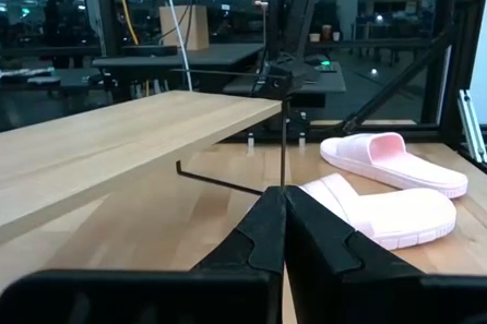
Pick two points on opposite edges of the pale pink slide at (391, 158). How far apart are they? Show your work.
Real span ≈ 23.4 cm
Endpoints: (331, 138), (467, 184)
Apparent span = √((467 - 331)² + (184 - 138)²) = 144 px
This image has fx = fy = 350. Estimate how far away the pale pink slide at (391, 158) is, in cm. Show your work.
Depth = focal length × real span / apparent span = 350 × 23.4 / 144 = 56.9 cm
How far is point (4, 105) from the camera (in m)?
2.959
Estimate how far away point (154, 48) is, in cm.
115.2
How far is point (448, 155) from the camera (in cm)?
68.3
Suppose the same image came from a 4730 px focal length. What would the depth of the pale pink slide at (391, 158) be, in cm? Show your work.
Depth = focal length × real span / apparent span = 4730 × 23.4 / 144 = 768.6 cm
